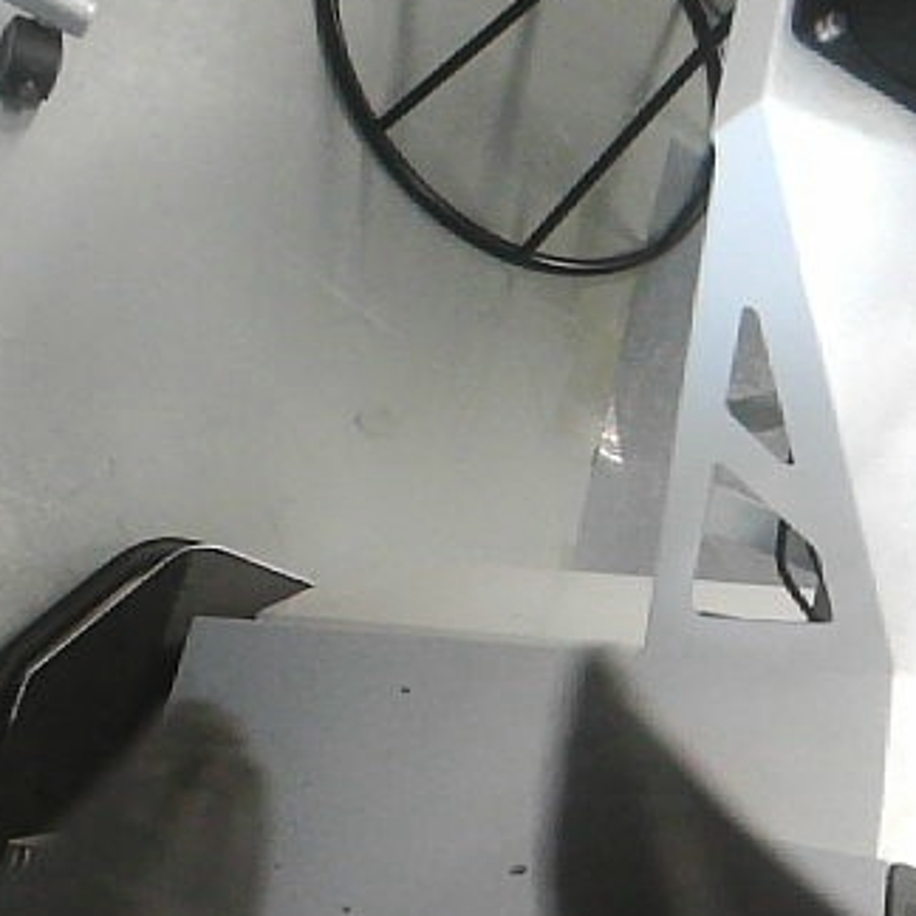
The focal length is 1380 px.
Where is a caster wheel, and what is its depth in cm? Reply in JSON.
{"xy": [18, 60], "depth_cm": 108.0}
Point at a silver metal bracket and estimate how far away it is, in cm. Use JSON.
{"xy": [891, 433], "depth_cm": 46.6}
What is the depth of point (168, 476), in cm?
111.5
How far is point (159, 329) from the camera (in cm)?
114.4
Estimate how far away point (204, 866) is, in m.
0.095
